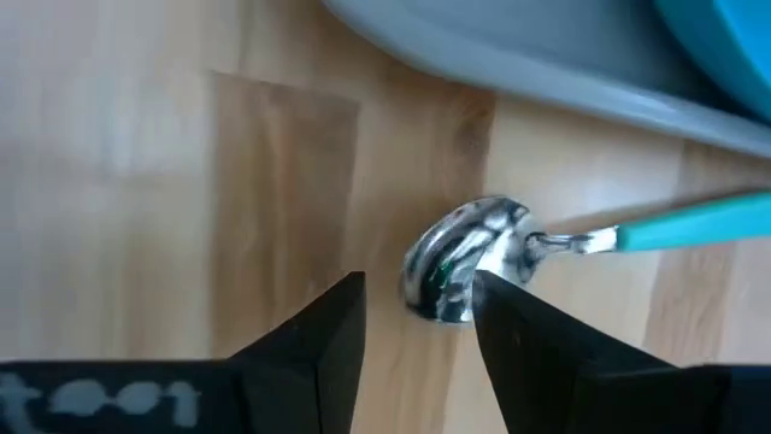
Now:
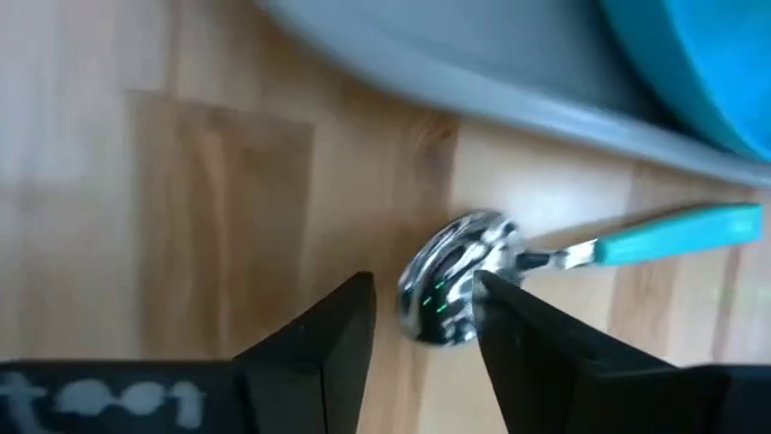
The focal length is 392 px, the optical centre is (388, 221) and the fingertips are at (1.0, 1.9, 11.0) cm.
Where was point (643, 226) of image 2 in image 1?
[680, 211]
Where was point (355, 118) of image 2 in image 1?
[397, 95]
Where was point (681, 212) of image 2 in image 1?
[734, 198]
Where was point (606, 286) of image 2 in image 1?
[650, 270]
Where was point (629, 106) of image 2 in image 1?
[675, 86]
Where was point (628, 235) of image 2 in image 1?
[657, 222]
